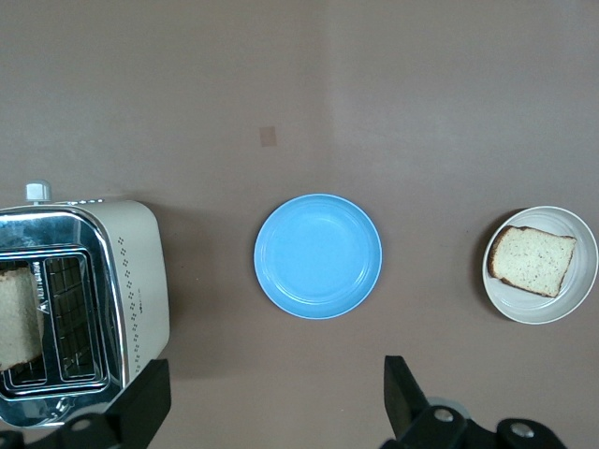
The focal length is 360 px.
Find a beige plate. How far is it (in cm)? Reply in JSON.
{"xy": [580, 290], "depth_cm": 59.8}
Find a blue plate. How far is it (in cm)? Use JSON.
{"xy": [318, 255], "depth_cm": 58.0}
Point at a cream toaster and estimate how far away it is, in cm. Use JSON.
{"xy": [132, 281], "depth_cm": 43.3}
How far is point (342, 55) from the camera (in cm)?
55.1
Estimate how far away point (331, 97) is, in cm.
55.8
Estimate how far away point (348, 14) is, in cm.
54.5
